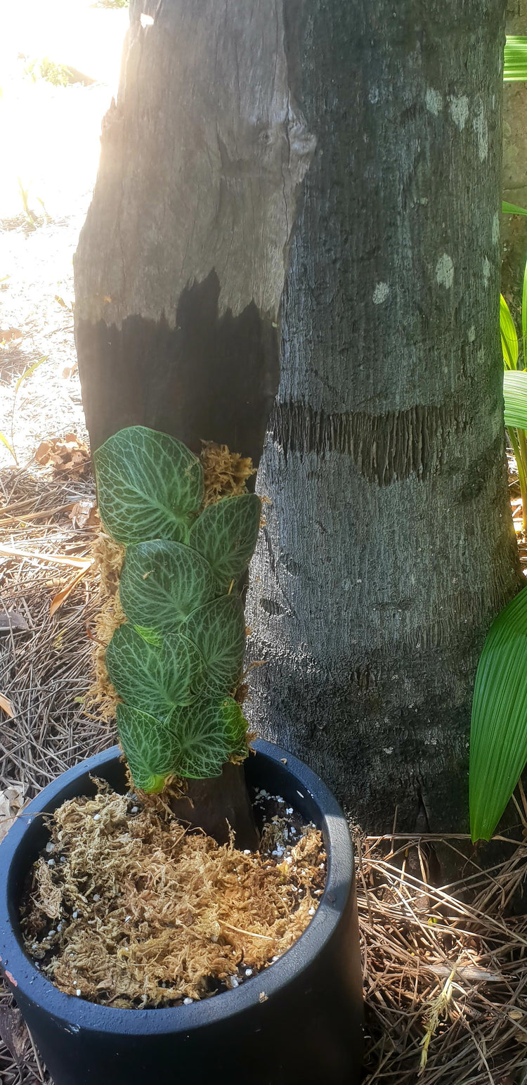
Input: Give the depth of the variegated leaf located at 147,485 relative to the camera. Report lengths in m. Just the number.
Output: 0.590
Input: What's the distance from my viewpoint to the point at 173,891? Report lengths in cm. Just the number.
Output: 68.2
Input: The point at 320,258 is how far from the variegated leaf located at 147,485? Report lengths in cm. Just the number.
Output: 27.0
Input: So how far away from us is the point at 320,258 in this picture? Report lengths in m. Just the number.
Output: 0.739
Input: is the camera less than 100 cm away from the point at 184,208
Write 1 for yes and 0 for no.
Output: 1
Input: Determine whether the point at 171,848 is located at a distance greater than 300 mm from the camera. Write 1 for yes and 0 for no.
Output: 1
